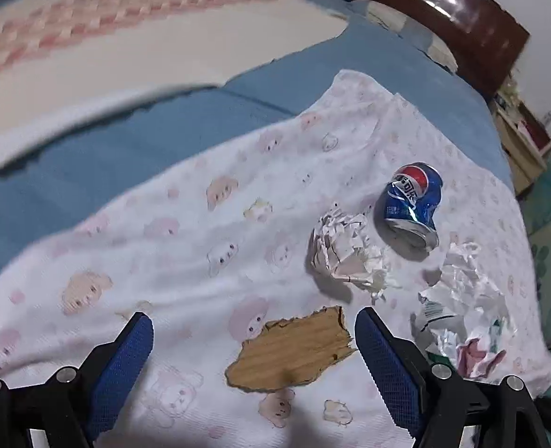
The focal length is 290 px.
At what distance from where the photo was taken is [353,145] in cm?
35.0

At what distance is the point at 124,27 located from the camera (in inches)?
15.50

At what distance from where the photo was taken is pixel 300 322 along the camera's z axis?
0.189 metres

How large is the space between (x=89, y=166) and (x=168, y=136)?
83 mm

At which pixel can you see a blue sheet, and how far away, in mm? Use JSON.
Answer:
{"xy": [88, 174], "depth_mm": 201}

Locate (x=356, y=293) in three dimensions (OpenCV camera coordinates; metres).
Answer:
(0.066, 0.056, 0.225)

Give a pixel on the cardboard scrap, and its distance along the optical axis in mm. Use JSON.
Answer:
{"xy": [293, 356], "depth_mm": 170}

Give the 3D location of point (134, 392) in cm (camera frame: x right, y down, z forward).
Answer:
(-7.2, 8.7, 11.9)

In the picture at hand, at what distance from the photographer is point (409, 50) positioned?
99.3 cm

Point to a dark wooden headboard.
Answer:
[441, 4]

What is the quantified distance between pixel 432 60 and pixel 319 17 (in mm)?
698

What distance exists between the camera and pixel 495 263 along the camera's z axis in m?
0.355

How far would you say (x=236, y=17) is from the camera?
1.818 feet

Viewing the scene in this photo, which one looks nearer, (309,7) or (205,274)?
(205,274)

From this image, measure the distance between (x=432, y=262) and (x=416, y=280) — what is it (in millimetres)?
46

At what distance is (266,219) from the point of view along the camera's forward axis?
23.4cm

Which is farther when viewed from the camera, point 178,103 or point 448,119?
point 448,119

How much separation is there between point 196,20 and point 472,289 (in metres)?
0.648

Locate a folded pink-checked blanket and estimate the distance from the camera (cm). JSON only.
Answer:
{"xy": [64, 56], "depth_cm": 29.1}

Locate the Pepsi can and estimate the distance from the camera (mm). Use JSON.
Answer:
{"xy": [413, 203], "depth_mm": 290}

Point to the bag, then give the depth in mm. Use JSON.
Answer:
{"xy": [465, 306], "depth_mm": 217}

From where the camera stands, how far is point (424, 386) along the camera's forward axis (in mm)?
62

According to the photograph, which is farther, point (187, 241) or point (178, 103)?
point (178, 103)
